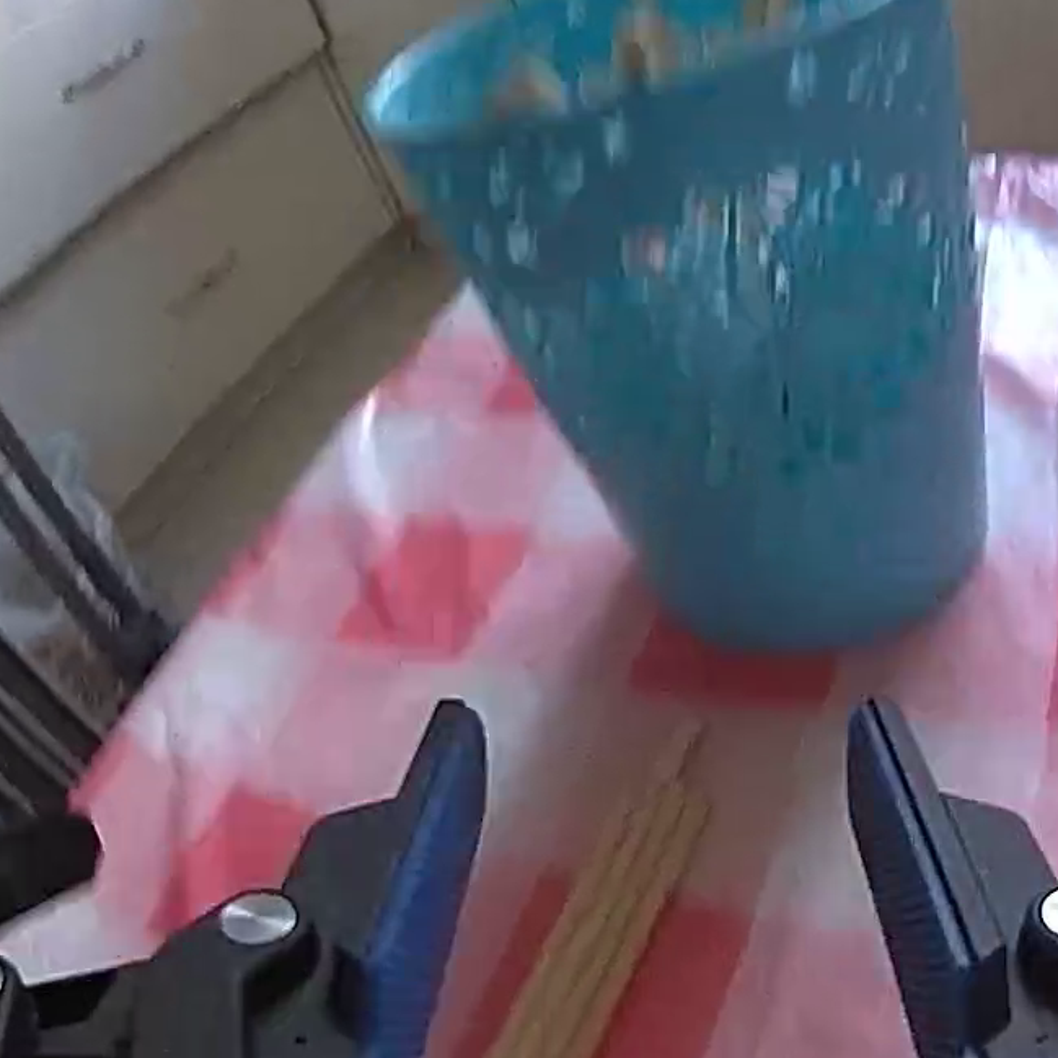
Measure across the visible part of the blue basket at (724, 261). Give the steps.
Actual size ≈ 10.1 cm
Opposite edges: (491, 310), (977, 267)
Size in pixels = √((977 - 491)² + (310 - 267)²) = 488 px
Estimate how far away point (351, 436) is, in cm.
39.7
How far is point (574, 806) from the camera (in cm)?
23.9
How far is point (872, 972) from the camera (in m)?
0.18
